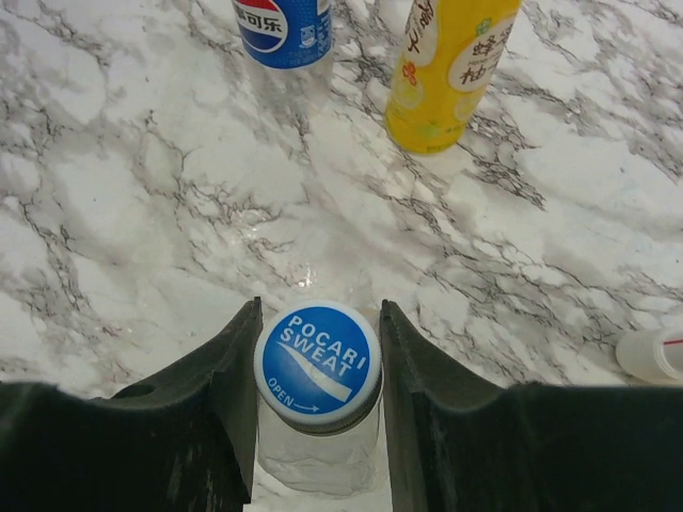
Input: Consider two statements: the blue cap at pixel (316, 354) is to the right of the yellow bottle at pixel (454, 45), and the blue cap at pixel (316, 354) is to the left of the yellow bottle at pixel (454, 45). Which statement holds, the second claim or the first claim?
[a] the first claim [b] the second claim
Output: b
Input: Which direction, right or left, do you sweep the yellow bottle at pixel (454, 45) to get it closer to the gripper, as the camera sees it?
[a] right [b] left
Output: b
